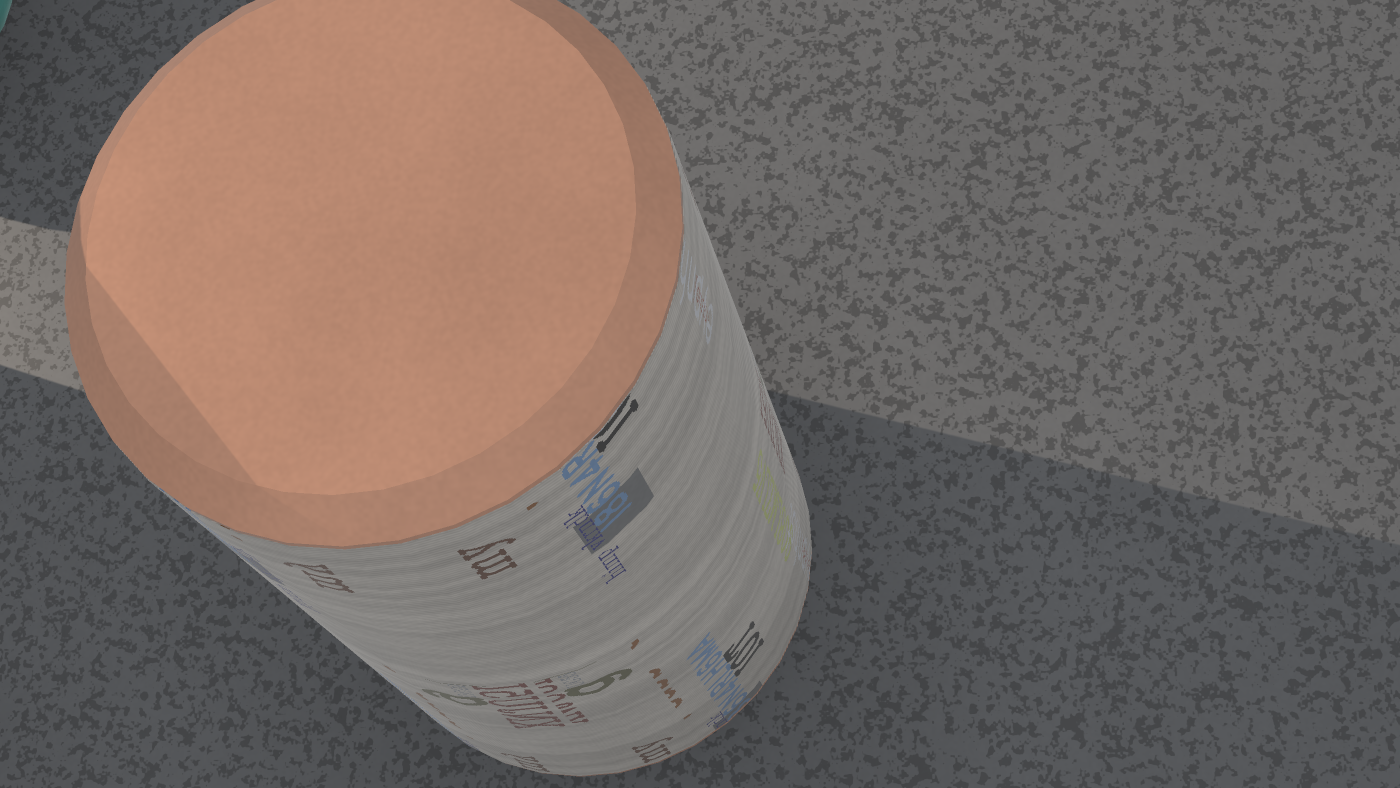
Checking: how far is the can @ (x=449, y=367) from my camera right now in meters? Leave out the unit.
Answer: 0.230
Determine the distance from the can @ (x=449, y=367) to the spot at (x=378, y=330). (Unit: meters) Leave out the unit.
Answer: 0.009
Of the spot at (x=299, y=154) and the spot at (x=240, y=0), which has the smaller depth?
Answer: spot at (x=299, y=154)
What distance is there between the spot at (x=299, y=154) and the spot at (x=1270, y=636) in meters? Leave out the unit.
Answer: 0.162
Which object, the spot at (x=1270, y=636) or the spot at (x=508, y=370), has more distance to the camera?
Answer: spot at (x=1270, y=636)
Camera distance of the spot at (x=177, y=498) in meters? Leave out the unit.
Answer: 0.234
